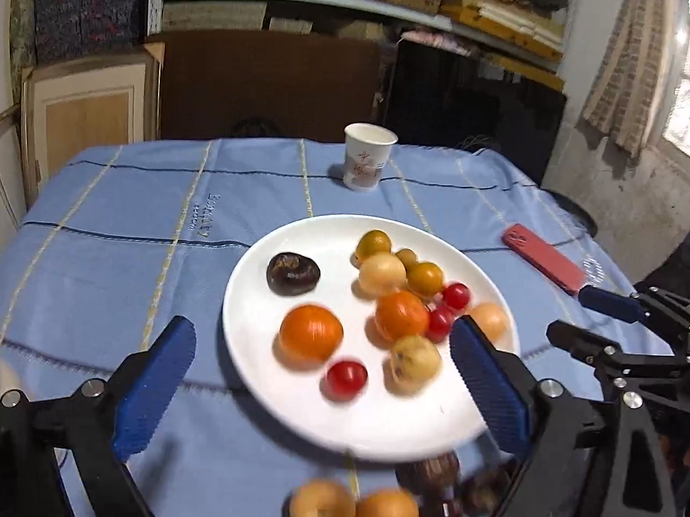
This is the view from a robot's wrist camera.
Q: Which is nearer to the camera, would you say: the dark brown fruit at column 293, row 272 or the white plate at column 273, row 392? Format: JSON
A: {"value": "white plate"}
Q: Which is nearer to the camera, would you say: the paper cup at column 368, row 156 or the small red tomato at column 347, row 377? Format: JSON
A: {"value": "small red tomato"}
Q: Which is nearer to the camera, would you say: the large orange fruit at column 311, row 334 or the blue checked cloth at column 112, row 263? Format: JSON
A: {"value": "large orange fruit"}
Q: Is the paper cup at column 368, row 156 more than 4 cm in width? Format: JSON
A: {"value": true}
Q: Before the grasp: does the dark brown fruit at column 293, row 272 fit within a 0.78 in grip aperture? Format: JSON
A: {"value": false}
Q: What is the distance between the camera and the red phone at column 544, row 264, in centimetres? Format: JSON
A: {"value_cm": 38.9}
